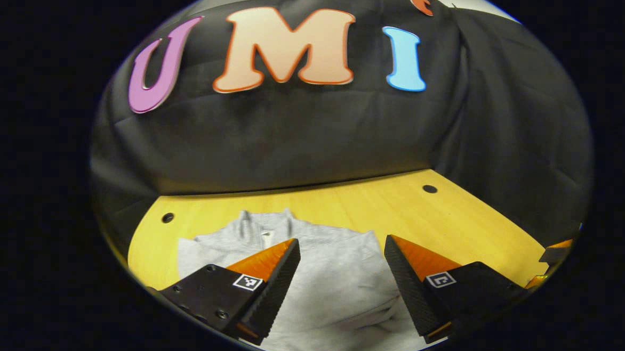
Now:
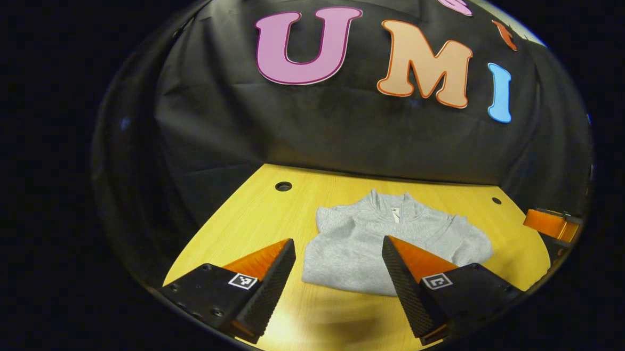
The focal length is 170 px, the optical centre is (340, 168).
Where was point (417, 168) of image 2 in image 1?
[299, 172]
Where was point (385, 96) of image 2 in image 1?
[228, 95]
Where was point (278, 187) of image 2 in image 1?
[165, 219]
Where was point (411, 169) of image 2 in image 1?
[291, 175]
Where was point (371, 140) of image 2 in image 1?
[229, 151]
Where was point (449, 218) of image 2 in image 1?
[350, 235]
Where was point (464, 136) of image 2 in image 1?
[353, 117]
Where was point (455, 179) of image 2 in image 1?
[361, 174]
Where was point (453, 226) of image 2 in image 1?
[354, 247]
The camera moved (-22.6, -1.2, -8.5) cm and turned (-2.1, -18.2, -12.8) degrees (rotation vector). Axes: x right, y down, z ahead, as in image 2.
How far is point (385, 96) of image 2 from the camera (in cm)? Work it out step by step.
Same point in image 1: (228, 95)
Lens distortion: too large to triangulate
Depth ≈ 42.8 cm
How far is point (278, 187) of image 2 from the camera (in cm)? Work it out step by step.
Same point in image 1: (165, 219)
Lens distortion: too large to triangulate
Depth ≈ 47.7 cm
